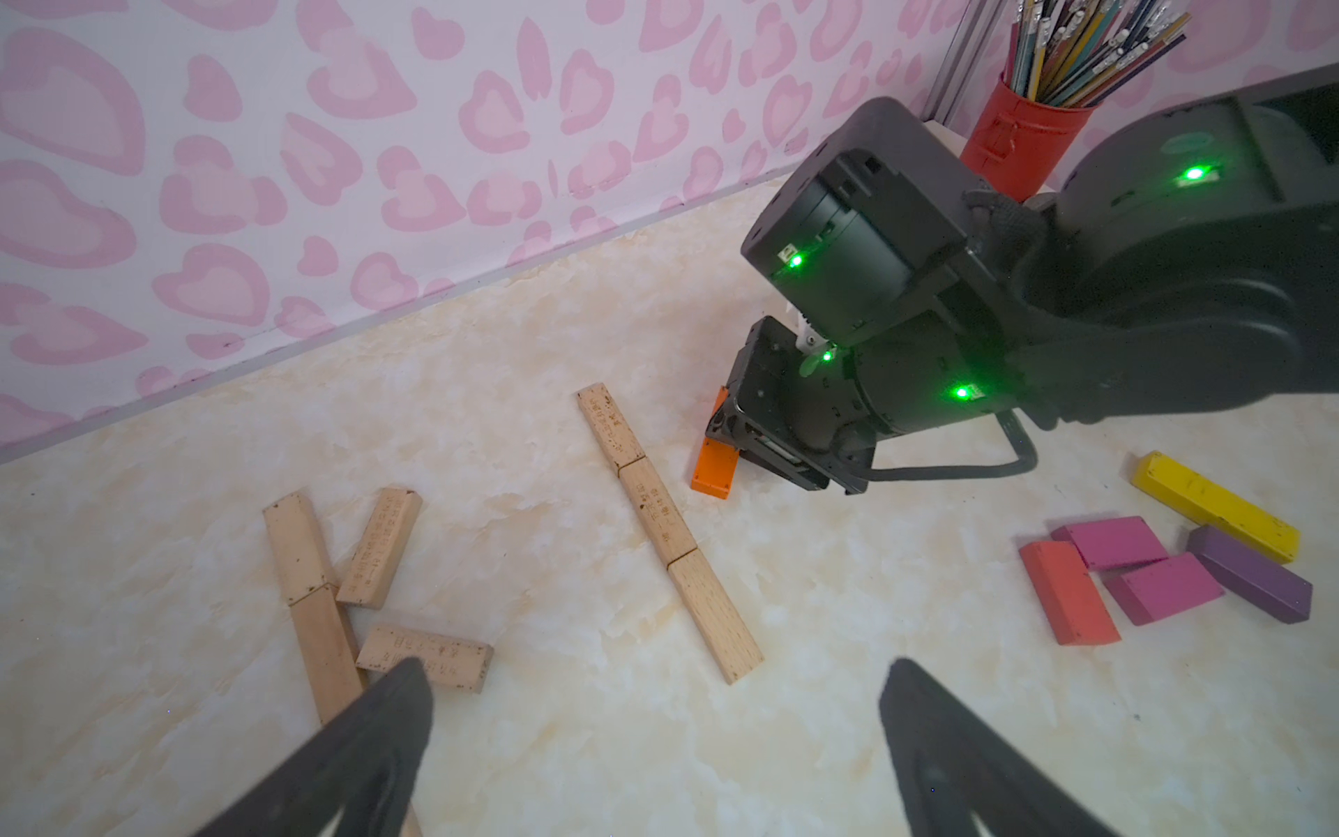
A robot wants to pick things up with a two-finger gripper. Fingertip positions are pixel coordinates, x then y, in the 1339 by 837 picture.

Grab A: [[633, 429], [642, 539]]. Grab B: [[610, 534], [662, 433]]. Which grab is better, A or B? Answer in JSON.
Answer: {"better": "B", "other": "finger_hits_object"}

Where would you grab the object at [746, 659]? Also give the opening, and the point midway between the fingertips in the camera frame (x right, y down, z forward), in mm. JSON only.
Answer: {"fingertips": [[627, 529], [683, 498]], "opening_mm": 47, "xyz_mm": [0, 67, 343]}

